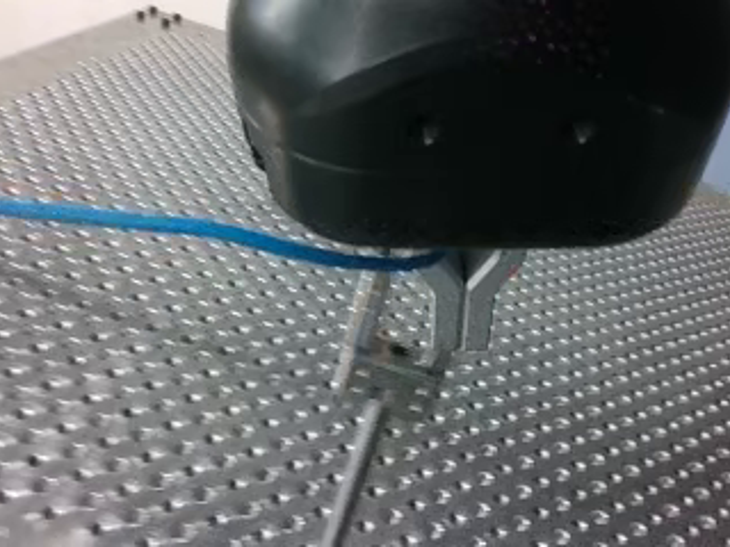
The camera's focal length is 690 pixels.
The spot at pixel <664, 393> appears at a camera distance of 43.3 cm.
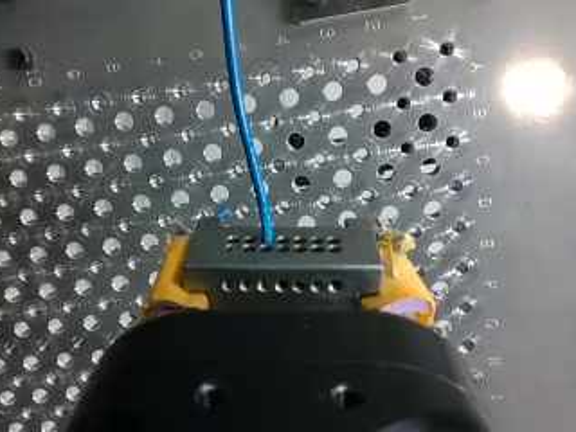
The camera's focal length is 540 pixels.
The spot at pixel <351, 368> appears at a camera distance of 7.8 cm.
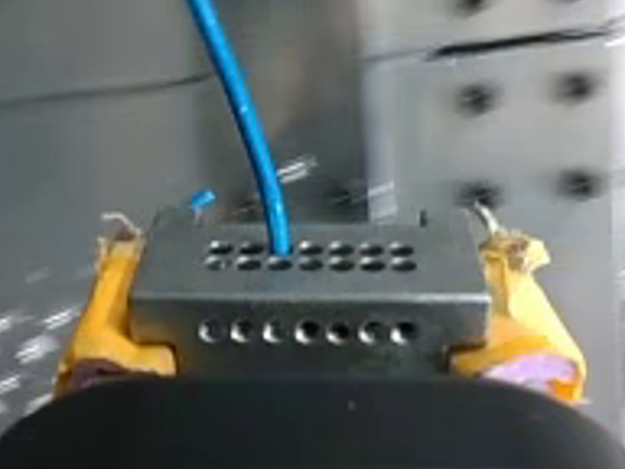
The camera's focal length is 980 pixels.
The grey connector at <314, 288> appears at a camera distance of 11.8 cm.
